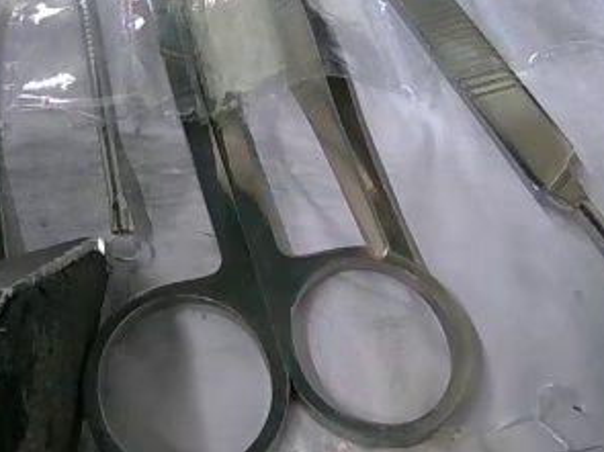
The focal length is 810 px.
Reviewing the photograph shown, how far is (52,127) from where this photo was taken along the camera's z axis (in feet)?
0.378

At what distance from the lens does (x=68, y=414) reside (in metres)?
0.084

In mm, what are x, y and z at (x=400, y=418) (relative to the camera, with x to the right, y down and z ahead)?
(11, 22, 90)

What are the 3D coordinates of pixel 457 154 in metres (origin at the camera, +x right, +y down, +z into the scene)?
(0.022, -0.010, 0.111)

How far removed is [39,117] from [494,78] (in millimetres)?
67

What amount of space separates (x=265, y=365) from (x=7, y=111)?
0.182ft

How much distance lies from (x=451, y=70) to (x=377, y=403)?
0.177 feet

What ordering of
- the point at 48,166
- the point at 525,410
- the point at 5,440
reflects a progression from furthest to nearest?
the point at 48,166 → the point at 525,410 → the point at 5,440

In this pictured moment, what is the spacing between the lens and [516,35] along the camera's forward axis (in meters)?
0.126

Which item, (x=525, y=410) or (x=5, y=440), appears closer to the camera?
(x=5, y=440)

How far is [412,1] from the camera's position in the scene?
130 millimetres

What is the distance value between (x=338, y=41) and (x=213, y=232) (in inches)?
1.52

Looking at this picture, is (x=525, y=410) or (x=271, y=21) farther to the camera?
(x=271, y=21)

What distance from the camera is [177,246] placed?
0.343 feet

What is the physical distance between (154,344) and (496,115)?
0.057 m

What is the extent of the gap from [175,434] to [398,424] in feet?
0.082

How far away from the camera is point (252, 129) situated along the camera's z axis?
11.5 cm

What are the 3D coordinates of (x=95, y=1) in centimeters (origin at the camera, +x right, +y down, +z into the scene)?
(-3.4, -3.8, 13.2)

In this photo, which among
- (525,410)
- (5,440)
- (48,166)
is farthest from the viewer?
(48,166)

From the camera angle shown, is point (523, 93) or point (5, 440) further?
point (523, 93)

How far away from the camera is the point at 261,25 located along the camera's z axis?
0.402 feet

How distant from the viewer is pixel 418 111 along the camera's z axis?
11.6 cm

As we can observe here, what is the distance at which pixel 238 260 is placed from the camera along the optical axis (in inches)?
4.03
